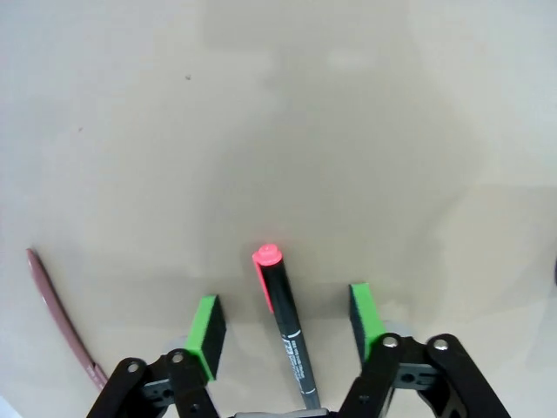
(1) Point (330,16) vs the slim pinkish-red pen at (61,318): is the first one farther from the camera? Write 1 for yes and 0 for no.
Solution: 0
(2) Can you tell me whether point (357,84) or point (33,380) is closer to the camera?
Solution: point (357,84)
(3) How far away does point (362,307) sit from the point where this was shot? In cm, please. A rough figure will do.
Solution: 12cm
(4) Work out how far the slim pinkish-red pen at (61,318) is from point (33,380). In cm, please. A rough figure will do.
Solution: 16cm
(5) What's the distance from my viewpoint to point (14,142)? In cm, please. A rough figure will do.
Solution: 13cm
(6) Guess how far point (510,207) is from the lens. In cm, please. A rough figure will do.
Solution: 13cm
